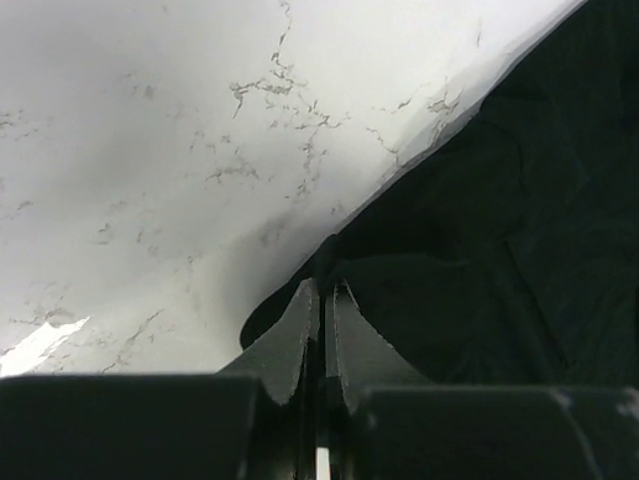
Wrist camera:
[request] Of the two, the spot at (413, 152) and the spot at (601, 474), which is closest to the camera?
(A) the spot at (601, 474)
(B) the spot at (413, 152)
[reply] A
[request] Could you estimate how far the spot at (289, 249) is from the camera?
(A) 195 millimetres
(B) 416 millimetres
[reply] A
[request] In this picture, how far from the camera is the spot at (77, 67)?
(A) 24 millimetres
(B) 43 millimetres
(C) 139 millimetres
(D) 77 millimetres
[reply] C
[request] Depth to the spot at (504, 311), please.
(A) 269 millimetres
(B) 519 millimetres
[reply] A
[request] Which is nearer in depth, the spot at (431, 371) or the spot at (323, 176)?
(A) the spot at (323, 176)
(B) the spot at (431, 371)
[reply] A
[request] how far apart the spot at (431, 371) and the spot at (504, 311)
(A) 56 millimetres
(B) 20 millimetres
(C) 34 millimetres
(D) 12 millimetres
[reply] A
